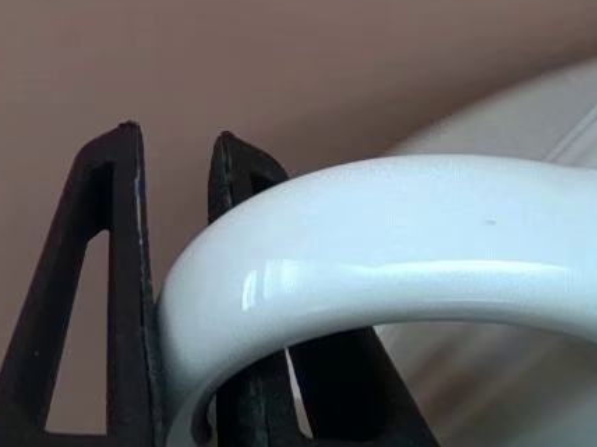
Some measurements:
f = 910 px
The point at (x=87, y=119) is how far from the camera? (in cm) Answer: about 38.3 cm
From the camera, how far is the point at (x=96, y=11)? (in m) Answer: about 0.333 m
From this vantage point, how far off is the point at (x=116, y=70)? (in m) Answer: about 0.361 m
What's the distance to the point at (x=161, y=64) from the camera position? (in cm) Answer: about 36.4 cm
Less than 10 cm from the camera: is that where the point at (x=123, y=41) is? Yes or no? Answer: no
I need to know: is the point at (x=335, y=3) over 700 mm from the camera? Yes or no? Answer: no
